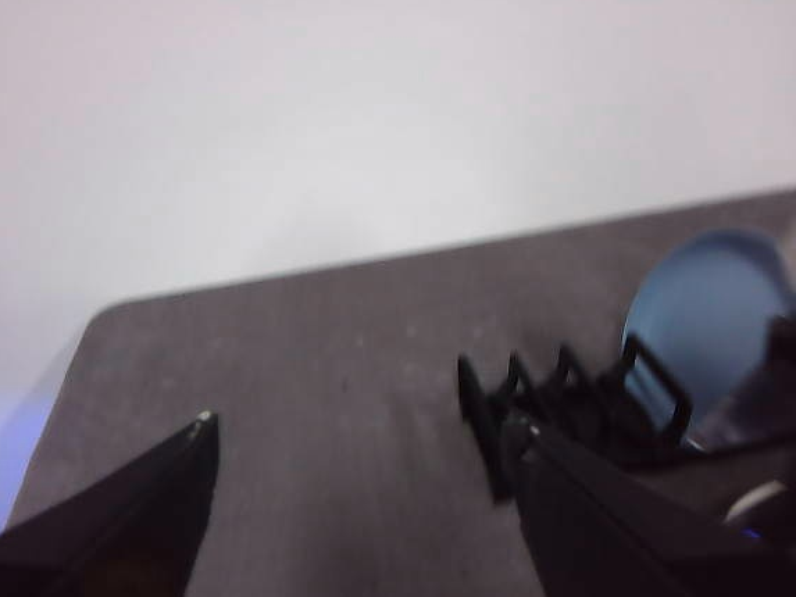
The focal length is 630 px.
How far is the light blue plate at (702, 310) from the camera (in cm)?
59.4
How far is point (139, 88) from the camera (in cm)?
78.0
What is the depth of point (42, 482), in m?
0.65
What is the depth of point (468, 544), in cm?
53.7
